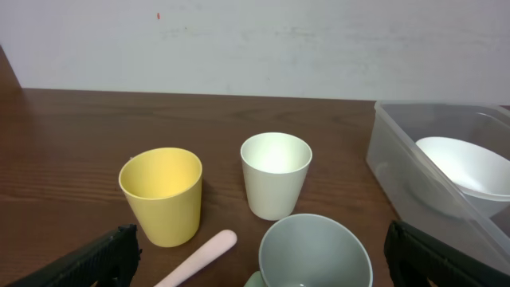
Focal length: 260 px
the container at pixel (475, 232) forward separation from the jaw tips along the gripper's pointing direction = 7.9 cm
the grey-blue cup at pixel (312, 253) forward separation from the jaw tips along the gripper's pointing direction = 8.5 cm
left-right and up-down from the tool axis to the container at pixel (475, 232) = Right 17.1 cm, down 7.8 cm
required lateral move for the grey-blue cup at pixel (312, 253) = Right
